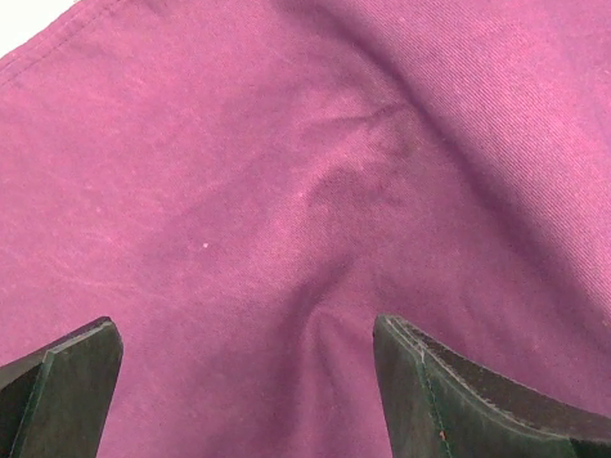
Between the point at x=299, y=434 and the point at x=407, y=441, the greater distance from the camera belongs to the point at x=299, y=434.
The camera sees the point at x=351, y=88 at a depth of twenty centimetres.
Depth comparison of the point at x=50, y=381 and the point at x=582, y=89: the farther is the point at x=582, y=89.
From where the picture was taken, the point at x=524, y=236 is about seventeen centimetres away.
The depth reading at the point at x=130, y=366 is twenty-one centimetres.
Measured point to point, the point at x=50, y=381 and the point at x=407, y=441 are eight centimetres apart.
